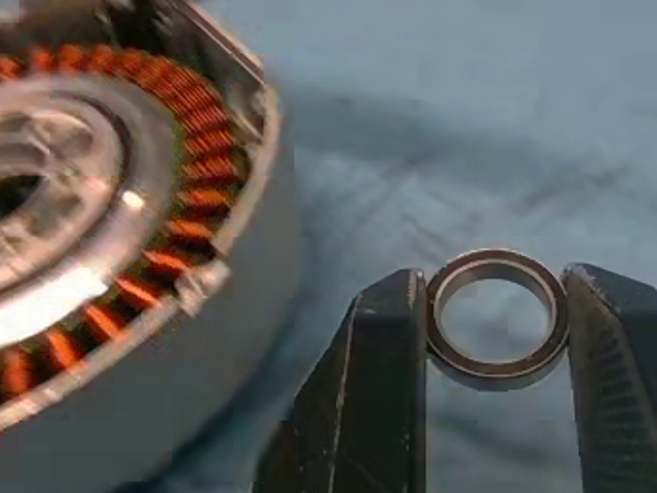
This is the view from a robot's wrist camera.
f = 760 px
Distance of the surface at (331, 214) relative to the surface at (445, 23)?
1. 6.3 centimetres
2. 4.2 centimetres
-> 1
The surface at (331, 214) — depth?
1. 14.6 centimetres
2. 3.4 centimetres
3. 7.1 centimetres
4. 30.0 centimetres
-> 1
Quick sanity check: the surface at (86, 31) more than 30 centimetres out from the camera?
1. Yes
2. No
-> 2
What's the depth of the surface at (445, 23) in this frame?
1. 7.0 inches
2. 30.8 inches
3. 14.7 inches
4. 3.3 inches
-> 1
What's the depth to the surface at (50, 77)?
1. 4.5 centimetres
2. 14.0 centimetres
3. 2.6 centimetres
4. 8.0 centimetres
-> 2
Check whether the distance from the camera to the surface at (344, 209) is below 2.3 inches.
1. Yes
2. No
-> 2
